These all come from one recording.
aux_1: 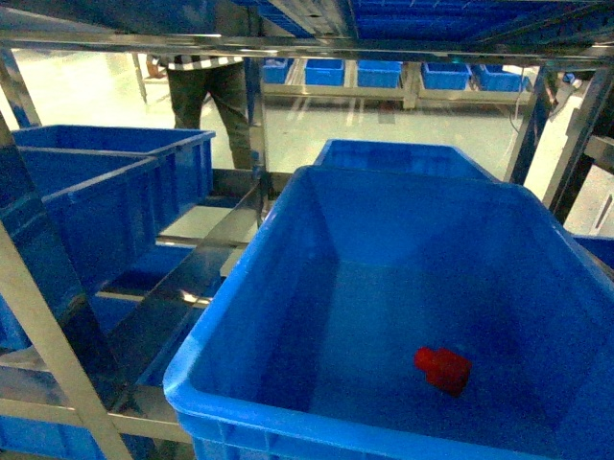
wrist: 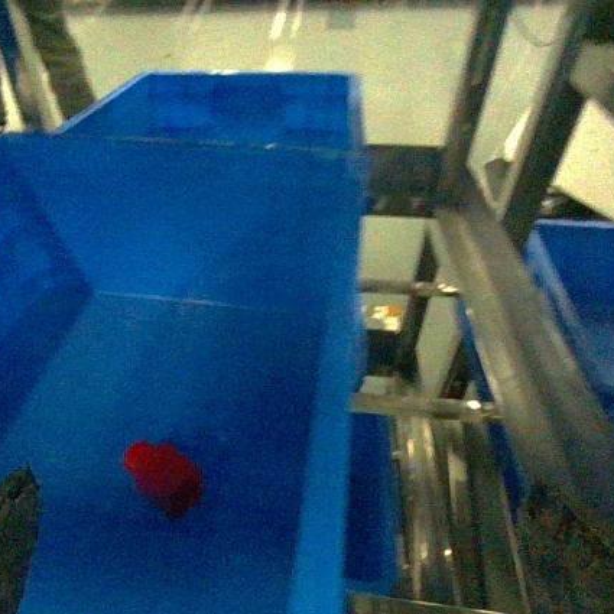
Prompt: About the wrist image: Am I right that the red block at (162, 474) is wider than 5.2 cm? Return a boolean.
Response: False

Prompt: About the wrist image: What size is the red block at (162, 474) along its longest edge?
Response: The true length of the red block at (162, 474), not its pixel size, is 6.0 cm.

